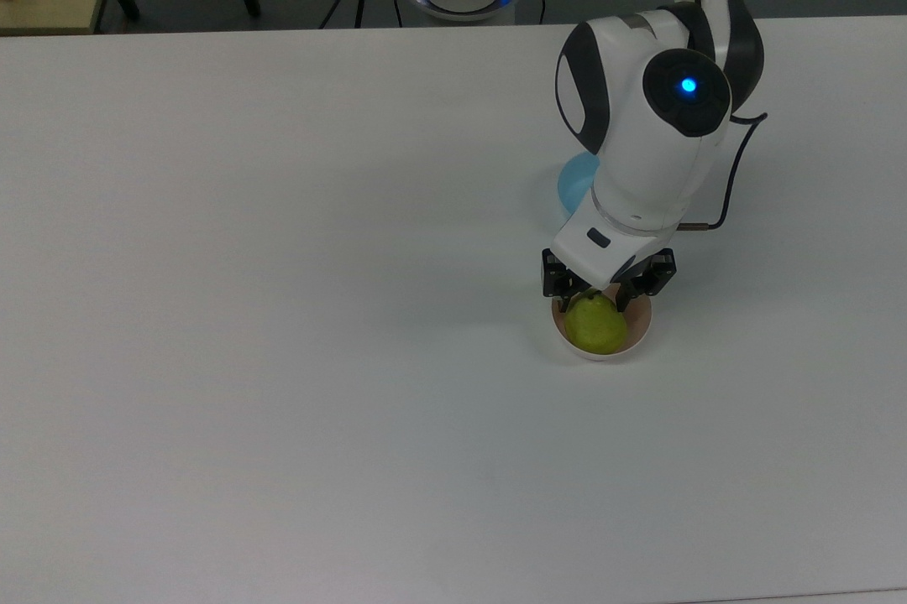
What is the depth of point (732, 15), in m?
0.64
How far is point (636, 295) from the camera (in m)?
0.82
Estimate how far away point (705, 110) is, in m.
0.55
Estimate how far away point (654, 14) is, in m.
0.63
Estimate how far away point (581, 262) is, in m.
0.65
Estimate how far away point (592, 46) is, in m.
0.61
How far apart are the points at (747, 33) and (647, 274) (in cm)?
28.1
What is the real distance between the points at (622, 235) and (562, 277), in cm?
17.3
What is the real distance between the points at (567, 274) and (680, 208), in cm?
20.1
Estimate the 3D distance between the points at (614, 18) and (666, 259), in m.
0.26
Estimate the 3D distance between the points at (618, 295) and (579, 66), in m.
0.32
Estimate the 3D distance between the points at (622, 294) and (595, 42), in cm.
31.4
